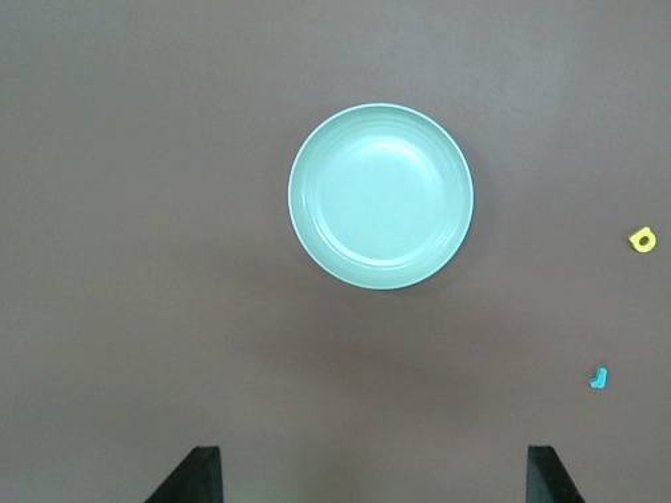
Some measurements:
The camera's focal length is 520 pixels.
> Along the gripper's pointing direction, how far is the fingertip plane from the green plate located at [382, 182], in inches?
The green plate located at [382, 182] lies ahead of the gripper tips, along the gripper axis, by 16.3 inches.
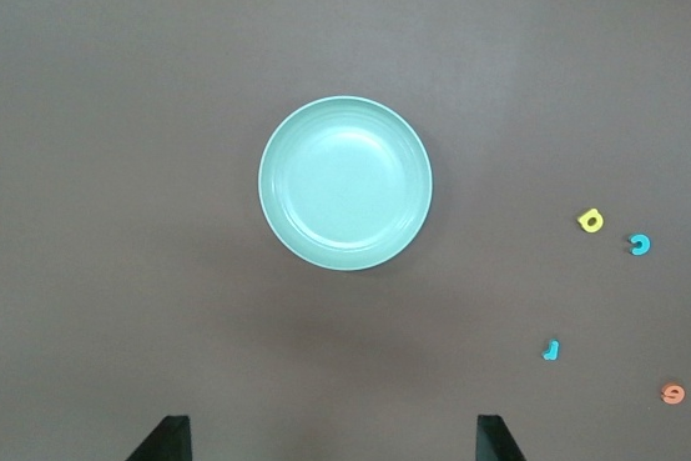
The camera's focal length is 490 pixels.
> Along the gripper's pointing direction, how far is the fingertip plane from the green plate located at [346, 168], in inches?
The green plate located at [346, 168] lies ahead of the gripper tips, along the gripper axis, by 16.2 inches.
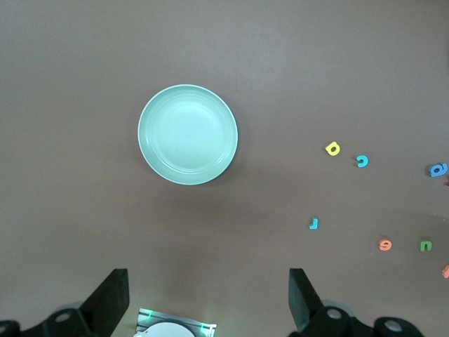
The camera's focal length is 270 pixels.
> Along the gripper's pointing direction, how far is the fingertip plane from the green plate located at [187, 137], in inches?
The green plate located at [187, 137] lies ahead of the gripper tips, along the gripper axis, by 15.7 inches.
